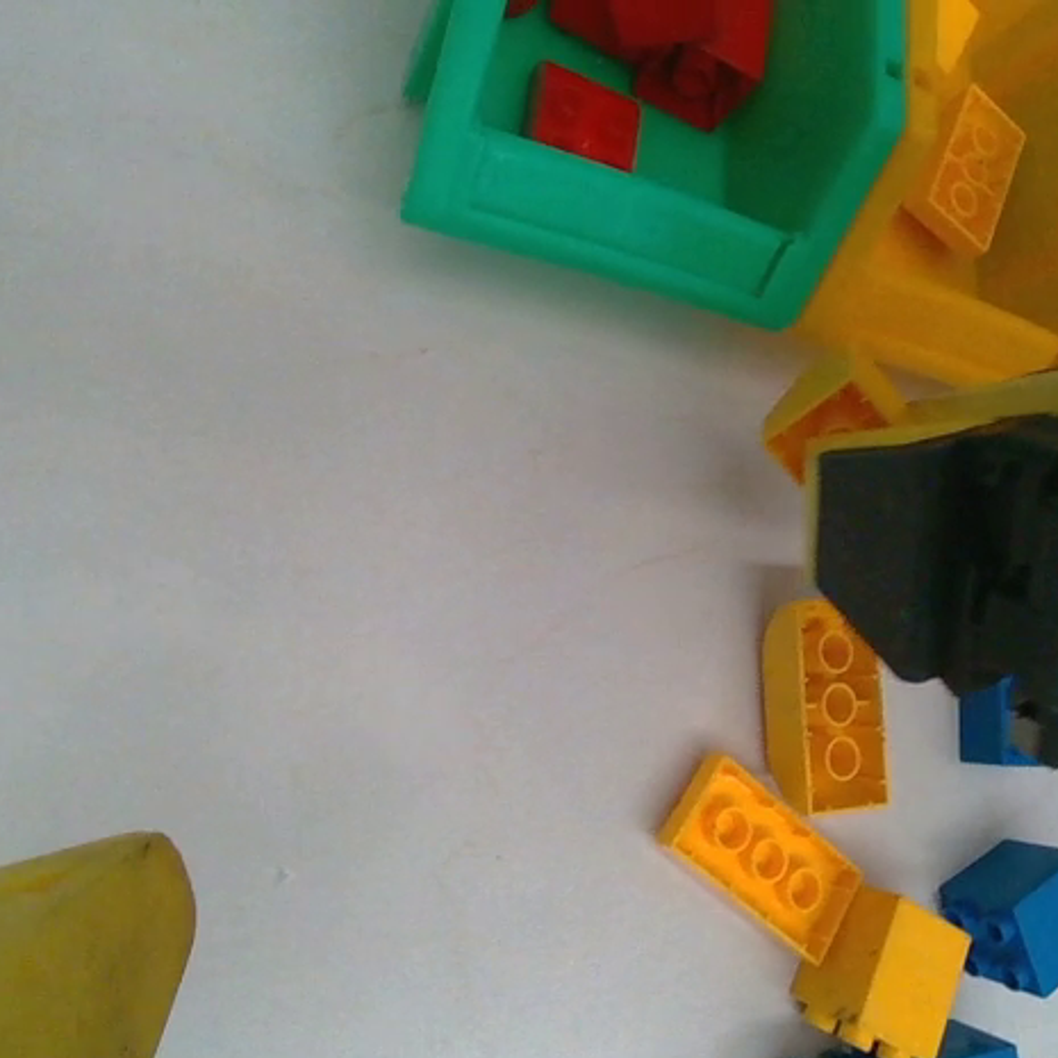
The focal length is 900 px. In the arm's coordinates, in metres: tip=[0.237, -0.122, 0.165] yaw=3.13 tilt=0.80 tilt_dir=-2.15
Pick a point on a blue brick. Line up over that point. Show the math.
Blue brick: pixel (1015, 899)
Spot straight below the gripper: (344, 791)
Gap right in the picture ≈ 0.205 m
Gap up in the picture ≈ -0.041 m
Picture right, in the arm's axes = (cos(yaw), sin(yaw)) = (cos(3.13), sin(3.13)) = (-1.000, 0.012)
Picture up, in the arm's axes = (-sin(yaw), cos(yaw)) = (-0.012, -1.000)
Move = gap right · picture right + gap up · picture up = 0.205 · (-1.000, 0.012) + (-0.041) · (-0.012, -1.000) = (-0.205, 0.043) m
Goal = tip + move = (0.237, -0.122) + (-0.205, 0.043) = (0.032, -0.079) m
Distance to move = √((-0.205)² + 0.043²) = 0.209 m
Lined up before the move (within 0.02 m)? 0.209 ≥ 0.02, so no
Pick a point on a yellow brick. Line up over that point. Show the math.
Yellow brick: pixel (726, 829)
Spot straight below the gripper: (344, 791)
Gap right in the picture ≈ 0.110 m
Gap up in the picture ≈ -0.015 m
Picture right, in the arm's axes = (cos(yaw), sin(yaw)) = (cos(3.13), sin(3.13)) = (-1.000, 0.012)
Picture up, in the arm's axes = (-sin(yaw), cos(yaw)) = (-0.012, -1.000)
Move = gap right · picture right + gap up · picture up = 0.110 · (-1.000, 0.012) + (-0.015) · (-0.012, -1.000) = (-0.110, 0.016) m
Goal = tip + move = (0.237, -0.122) + (-0.110, 0.016) = (0.127, -0.106) m
Distance to move = √((-0.110)² + 0.016²) = 0.111 m
Lined up before the move (within 0.02 m)? 0.111 ≥ 0.02, so no
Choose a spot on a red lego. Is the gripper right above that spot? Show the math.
Red lego: pixel (585, 119)
Spot straight below the gripper: (344, 791)
Gap right in the picture ≈ 0.054 m
Gap up in the picture ≈ 0.192 m
Picture right, in the arm's axes = (cos(yaw), sin(yaw)) = (cos(3.13), sin(3.13)) = (-1.000, 0.012)
Picture up, in the arm's axes = (-sin(yaw), cos(yaw)) = (-0.012, -1.000)
Move = gap right · picture right + gap up · picture up = 0.054 · (-1.000, 0.012) + 0.192 · (-0.012, -1.000) = (-0.056, -0.191) m
Goal = tip + move = (0.237, -0.122) + (-0.056, -0.191) = (0.181, -0.313) m
Distance to move = √((-0.056)² + (-0.191)²) = 0.199 m
Lined up (within 0.02 m)? 0.199 ≥ 0.02, so no
